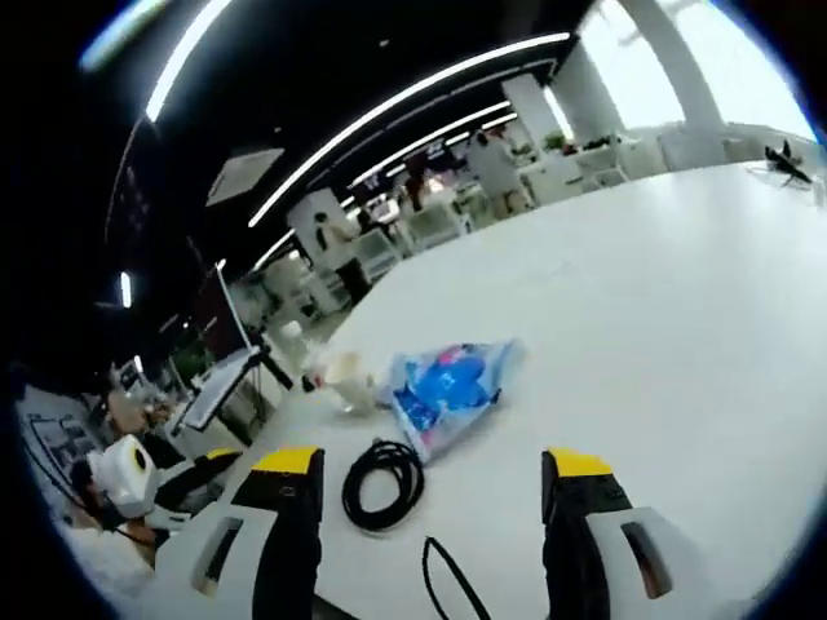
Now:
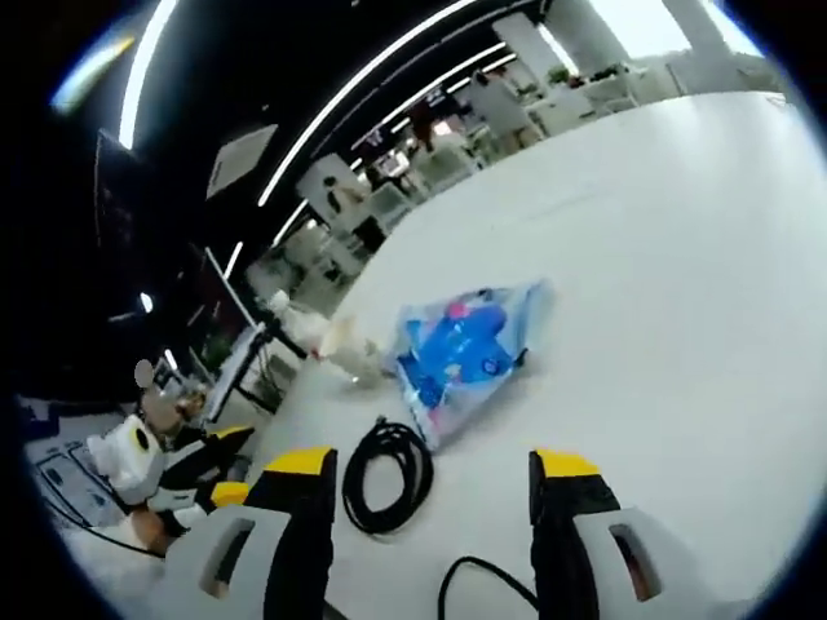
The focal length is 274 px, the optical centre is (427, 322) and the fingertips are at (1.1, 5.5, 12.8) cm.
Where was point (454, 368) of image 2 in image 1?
[443, 401]
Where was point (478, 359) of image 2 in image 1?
[462, 395]
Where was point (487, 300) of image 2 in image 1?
[470, 352]
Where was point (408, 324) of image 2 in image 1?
[407, 365]
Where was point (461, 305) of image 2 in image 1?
[450, 355]
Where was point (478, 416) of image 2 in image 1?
[463, 437]
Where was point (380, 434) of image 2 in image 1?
[377, 451]
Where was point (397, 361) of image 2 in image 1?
[392, 394]
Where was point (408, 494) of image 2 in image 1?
[404, 499]
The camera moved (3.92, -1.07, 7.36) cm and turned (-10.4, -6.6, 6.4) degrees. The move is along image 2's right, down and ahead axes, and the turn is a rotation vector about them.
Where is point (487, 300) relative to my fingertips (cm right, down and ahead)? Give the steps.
Match in image 1: (470, 352)
Lens distortion: small
Corrected for the turn = (470, 352) rotated by (10.4, 6.6, -6.4) degrees = (503, 295)
Disparity in x = 503 - 487 = 16 px
Pixels from centre = 503 - 427 = 76 px
Depth = (focal length × move right - pixels from centre × move ahead) / disparity = (274 × 3.92 - 76 × 7.36) / 16 = (1074.08 - 559.36) / 16 = 514.72 / 16 = 32.2 cm
Right of the camera ≈ 7.2 cm
Down from the camera ≈ -2.7 cm
Offset = (right, down, depth) - fingertips = (7.2, -2.7, 32.2) - (1.1, 5.5, 12.8) = (6.1, -8.2, 19.4) cm
Between the fingers? no
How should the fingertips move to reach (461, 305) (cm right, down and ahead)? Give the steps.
Match in image 1: (450, 355)
Lens distortion: small
Corrected for the turn = (450, 355) rotated by (10.4, 6.6, -6.4) degrees = (483, 301)
Disparity in x = 483 - 461 = 22 px
Pixels from centre = 483 - 427 = 56 px
Depth = (focal length × move right - pixels from centre × move ahead) / disparity = (274 × 3.92 - 56 × 7.36) / 22 = (1074.08 - 412.16) / 22 = 661.92 / 22 = 30.1 cm
Right of the camera = (x - centre x) × depth / focal length = (461 - 427) × 30.1 / 274 = 3.7 cm
Down from the camera = (y - centre y) × depth / focal length = (305 - 322) × 30.1 / 274 = -1.9 cm
Offset = (right, down, depth) - fingertips = (3.7, -1.9, 30.1) - (1.1, 5.5, 12.8) = (2.6, -7.4, 17.3) cm
Between the fingers? no
